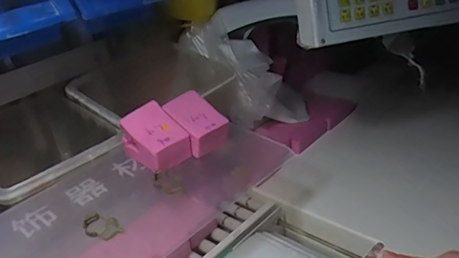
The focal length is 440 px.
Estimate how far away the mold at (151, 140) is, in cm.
48.7
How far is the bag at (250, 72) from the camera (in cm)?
69.5
